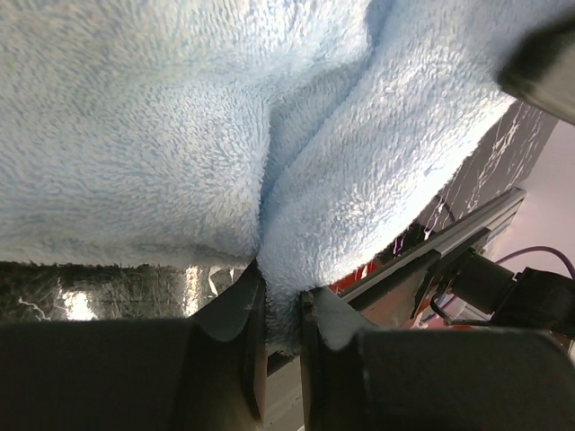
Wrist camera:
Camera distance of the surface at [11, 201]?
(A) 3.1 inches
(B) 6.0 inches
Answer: (A) 3.1 inches
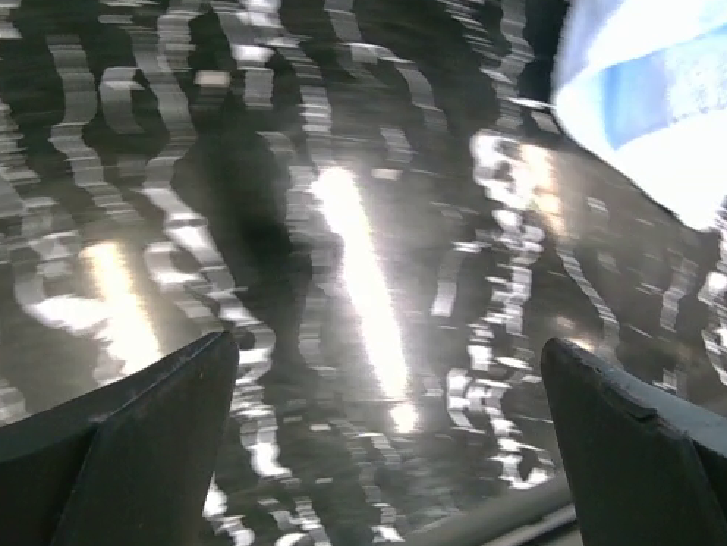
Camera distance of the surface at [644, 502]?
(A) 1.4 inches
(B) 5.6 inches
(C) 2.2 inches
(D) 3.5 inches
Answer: (D) 3.5 inches
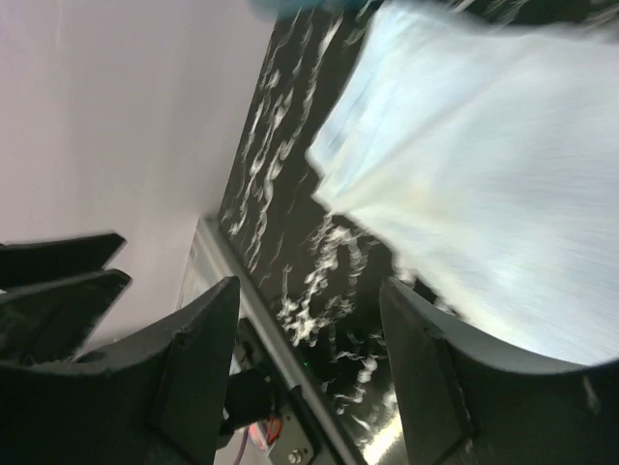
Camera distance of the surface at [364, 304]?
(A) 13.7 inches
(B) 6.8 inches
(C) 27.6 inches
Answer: (A) 13.7 inches
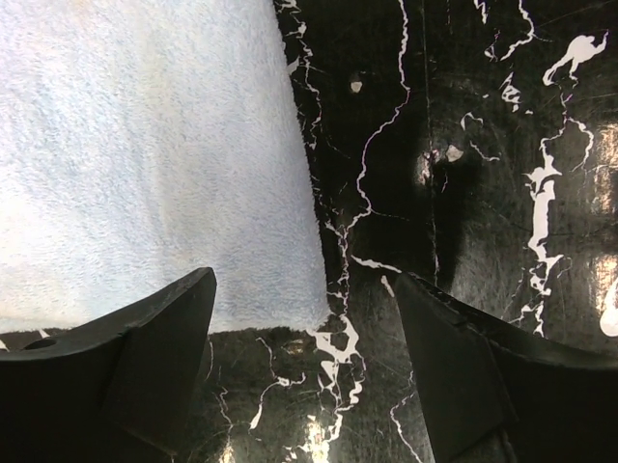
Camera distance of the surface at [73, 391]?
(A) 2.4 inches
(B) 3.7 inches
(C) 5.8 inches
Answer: (A) 2.4 inches
